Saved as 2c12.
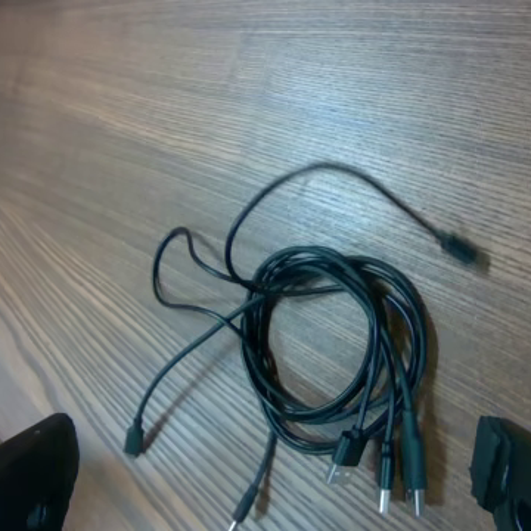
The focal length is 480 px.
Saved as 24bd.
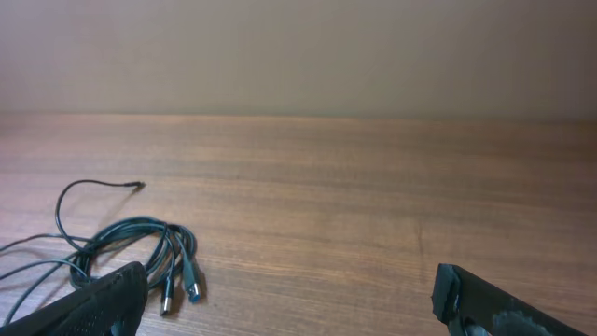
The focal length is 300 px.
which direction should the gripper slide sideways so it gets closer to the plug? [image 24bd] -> left
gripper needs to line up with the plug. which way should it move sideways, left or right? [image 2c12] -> right
